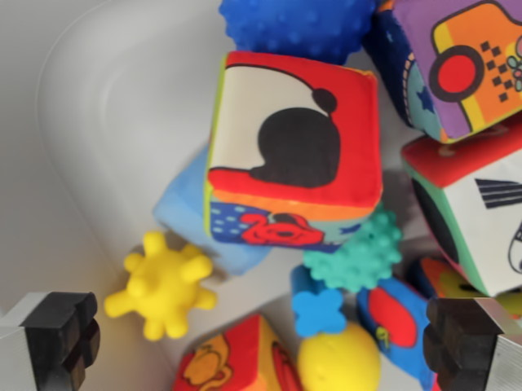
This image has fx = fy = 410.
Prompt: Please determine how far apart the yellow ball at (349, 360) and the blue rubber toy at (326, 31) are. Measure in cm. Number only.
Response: 22

